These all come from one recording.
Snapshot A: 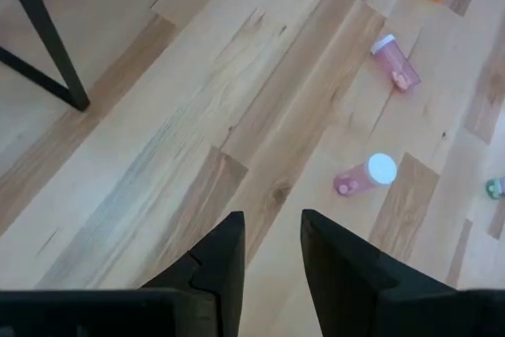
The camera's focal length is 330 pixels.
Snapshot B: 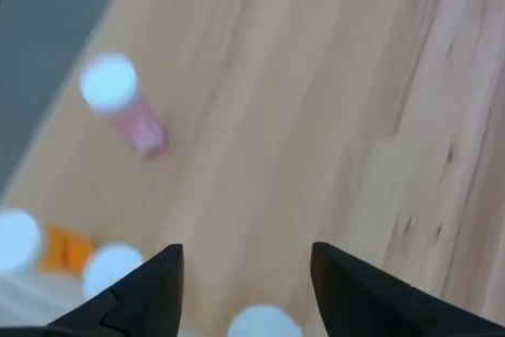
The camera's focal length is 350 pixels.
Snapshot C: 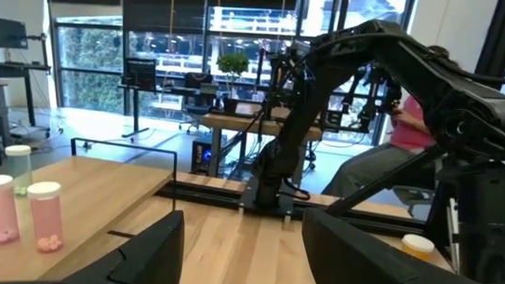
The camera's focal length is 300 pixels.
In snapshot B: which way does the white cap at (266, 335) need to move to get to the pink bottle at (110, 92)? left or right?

left

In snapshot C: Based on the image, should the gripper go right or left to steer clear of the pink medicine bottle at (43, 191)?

right

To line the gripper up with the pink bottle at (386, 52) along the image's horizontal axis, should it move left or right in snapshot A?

right

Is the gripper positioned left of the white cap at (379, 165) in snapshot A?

yes

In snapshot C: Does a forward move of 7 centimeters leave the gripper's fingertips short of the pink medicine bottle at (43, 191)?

yes

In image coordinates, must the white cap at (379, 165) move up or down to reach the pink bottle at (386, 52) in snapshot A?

up

